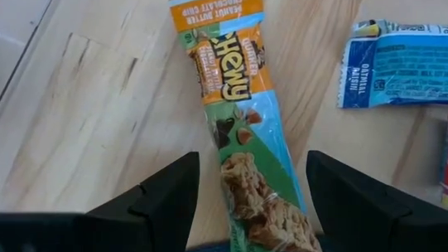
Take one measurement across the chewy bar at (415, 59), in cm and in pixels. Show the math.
True size ≈ 3.4 cm
Edges: (415, 25), (415, 103)
Size in pixels = 103 - 25 = 78 px
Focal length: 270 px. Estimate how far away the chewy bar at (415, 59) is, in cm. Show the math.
Distance from the camera = focal length · true size / size in pixels = 270 · 3.4 / 78 = 11.8 cm
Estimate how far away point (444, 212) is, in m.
0.059
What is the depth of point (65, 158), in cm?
13.4
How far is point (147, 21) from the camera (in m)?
0.136
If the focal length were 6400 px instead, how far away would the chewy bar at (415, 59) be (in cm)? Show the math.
Distance from the camera = focal length · true size / size in pixels = 6400 · 3.4 / 78 = 279.0 cm
